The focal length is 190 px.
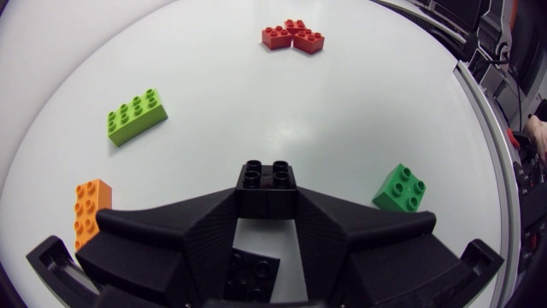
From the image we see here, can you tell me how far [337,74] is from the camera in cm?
21.1

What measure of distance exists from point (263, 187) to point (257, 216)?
1.6 centimetres

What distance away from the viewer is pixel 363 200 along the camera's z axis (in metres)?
0.12

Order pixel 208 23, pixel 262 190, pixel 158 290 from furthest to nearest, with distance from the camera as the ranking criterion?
pixel 208 23 > pixel 262 190 > pixel 158 290

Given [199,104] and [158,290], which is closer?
[158,290]

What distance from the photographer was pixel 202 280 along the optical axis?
0.140 feet

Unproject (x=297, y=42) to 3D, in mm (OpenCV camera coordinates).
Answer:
(45, -132, 239)

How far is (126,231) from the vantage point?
0.04 m

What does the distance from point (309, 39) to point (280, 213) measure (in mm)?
218

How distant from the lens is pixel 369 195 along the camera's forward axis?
0.13 metres

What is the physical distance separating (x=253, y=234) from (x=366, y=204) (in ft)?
0.27

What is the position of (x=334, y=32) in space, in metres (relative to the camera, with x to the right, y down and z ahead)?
(0.124, -0.188, 0.291)

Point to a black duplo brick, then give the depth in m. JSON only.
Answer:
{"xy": [267, 181], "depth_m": 0.103}

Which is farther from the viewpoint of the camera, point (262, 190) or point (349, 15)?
point (349, 15)

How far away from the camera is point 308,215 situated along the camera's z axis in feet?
0.23

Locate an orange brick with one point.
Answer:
[92,210]

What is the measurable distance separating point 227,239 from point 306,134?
0.355ft

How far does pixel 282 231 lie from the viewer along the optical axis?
0.11m

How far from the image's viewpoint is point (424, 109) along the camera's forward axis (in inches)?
7.16
